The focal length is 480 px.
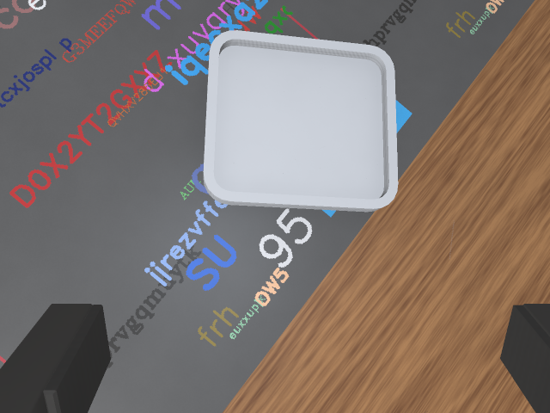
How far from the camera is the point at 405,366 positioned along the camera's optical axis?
0.928ft

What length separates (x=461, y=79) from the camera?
0.32 meters

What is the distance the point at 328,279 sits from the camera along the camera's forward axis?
11.21 inches

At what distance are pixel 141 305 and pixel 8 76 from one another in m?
0.15

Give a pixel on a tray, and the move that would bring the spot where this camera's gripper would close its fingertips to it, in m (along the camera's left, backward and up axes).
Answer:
(300, 123), offset (-0.008, -0.186, 0.080)

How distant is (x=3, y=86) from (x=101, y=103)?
0.06 metres

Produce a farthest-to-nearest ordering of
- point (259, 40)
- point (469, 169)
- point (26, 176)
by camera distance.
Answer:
point (469, 169), point (259, 40), point (26, 176)

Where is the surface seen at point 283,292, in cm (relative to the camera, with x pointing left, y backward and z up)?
(-0.5, -27.7, -5.0)

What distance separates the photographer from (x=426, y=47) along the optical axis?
0.32 m

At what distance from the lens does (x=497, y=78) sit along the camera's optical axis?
33.1 centimetres

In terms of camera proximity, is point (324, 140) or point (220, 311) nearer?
point (220, 311)

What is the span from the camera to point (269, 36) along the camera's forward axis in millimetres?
294

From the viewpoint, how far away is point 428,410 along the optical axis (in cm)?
28.0

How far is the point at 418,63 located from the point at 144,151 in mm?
189

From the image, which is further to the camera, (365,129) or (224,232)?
(365,129)

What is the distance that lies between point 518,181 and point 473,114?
0.05 m

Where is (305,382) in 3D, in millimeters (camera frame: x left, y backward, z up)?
(-17, -272, -100)

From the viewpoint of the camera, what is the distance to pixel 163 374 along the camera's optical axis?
0.848 ft
